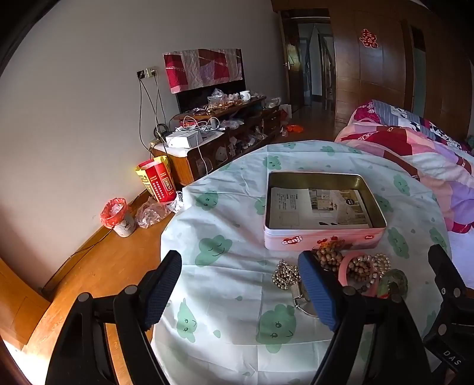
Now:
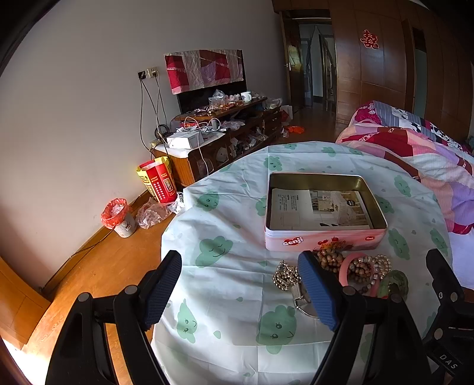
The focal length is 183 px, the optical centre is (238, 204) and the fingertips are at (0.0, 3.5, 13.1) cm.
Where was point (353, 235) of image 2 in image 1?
[352, 234]
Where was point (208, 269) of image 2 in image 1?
[207, 268]
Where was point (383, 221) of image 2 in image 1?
[383, 220]
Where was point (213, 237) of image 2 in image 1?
[212, 236]
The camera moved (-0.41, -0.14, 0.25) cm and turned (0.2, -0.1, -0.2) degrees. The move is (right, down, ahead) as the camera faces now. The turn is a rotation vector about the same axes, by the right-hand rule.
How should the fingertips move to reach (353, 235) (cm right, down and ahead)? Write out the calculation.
Same point in image 1: (352, 234)
Lens distortion: too large to triangulate
Depth by eye: about 22.4 cm
Right of the camera: about 16.6 cm
Down from the camera: about 4.5 cm
Offset = (right, down, depth) - fingertips = (16.6, 4.5, 22.4) - (0.0, 3.5, 13.1) = (16.6, 1.0, 9.3) cm
If I closed now, would that point be between the fingertips? no
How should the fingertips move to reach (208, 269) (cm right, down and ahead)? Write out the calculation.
Same point in image 1: (207, 268)
Lens distortion: small
With the camera's turn undone = (207, 268) rotated by (-0.2, 0.1, 0.2) degrees = (207, 269)
Shift in x = 207 - 208 = -1 px, too small to triangulate
Depth by eye: about 24.6 cm
Right of the camera: about -4.4 cm
Down from the camera: about 9.4 cm
Offset = (right, down, depth) - fingertips = (-4.4, 9.4, 24.6) - (0.0, 3.5, 13.1) = (-4.4, 5.9, 11.5) cm
If I closed now, would that point be between the fingertips? no
